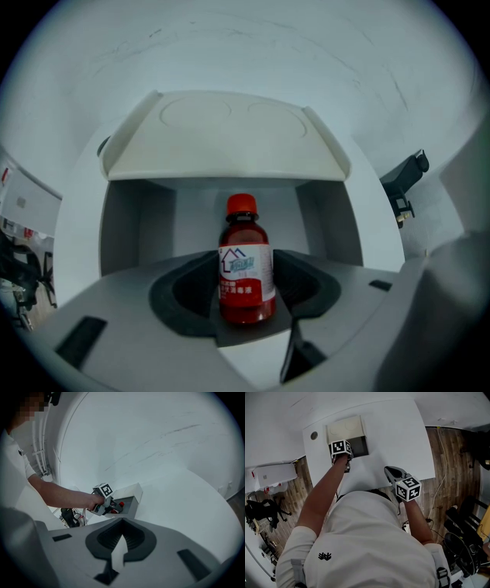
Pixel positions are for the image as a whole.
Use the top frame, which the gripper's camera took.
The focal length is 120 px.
What's the depth of the small red bottle at (246, 269) in this frame?
A. 0.8 cm
B. 1.6 cm
C. 3.5 cm
D. 7.4 cm
D.

How far are the white box at (228, 137) and the small red bottle at (246, 269) from each other?
A. 6.0 cm
B. 10.1 cm
B.

Estimate the distance from the camera to the white box at (228, 137).
A. 8.8 cm
B. 5.0 cm
A.

